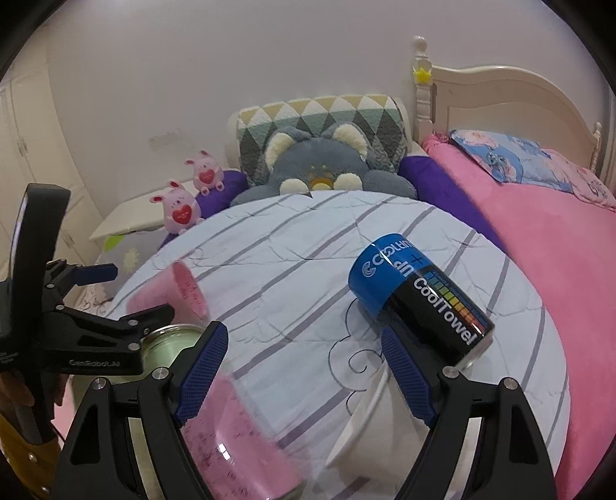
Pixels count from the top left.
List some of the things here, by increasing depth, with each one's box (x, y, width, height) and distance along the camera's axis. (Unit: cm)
- white paper cup: [326, 363, 103, 121]; 8.1 cm
- green can: [72, 324, 133, 83]; 12.2 cm
- blue and black canister: [348, 233, 146, 137]; 15.2 cm
- pink cup: [126, 261, 82, 63]; 18.0 cm
- pink pig toy: [150, 180, 53, 55]; 56.1 cm
- pink pig toy: [184, 150, 40, 46]; 73.1 cm
- gray plush toy: [231, 122, 186, 83]; 74.2 cm
- geometric patterned cushion: [236, 94, 171, 92]; 74.8 cm

